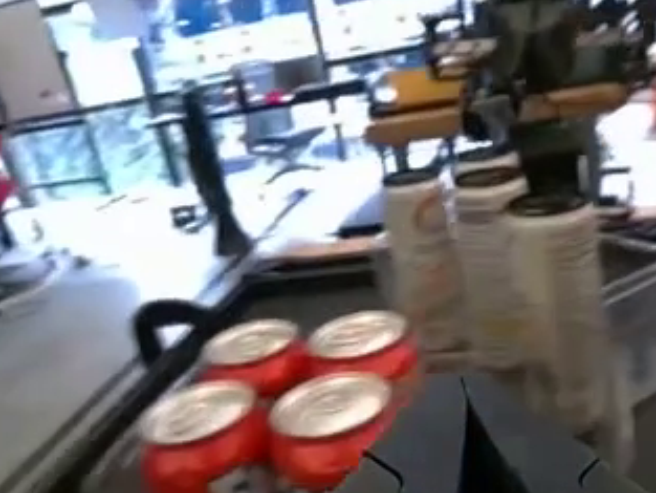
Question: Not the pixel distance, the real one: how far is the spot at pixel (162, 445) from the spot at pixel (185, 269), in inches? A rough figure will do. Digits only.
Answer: 129

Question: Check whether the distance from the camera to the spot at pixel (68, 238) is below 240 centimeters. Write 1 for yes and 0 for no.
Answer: 0

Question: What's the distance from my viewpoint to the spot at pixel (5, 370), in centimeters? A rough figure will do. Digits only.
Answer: 282

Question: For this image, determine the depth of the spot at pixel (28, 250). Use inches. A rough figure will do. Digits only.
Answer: 158

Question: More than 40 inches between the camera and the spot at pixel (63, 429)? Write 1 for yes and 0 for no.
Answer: 1

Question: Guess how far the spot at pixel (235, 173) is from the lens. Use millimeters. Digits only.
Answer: 3762

